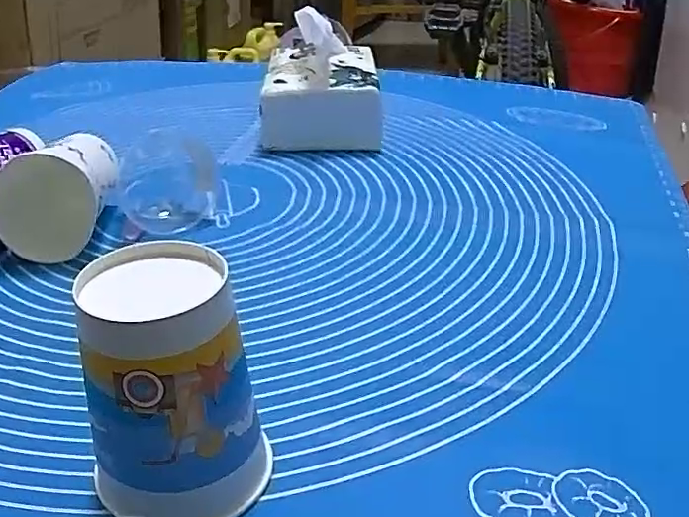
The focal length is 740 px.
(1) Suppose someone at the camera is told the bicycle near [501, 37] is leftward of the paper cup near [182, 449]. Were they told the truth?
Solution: no
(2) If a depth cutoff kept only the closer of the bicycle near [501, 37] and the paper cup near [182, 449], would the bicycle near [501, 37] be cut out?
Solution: yes
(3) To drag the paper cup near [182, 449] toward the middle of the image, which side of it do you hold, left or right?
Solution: right
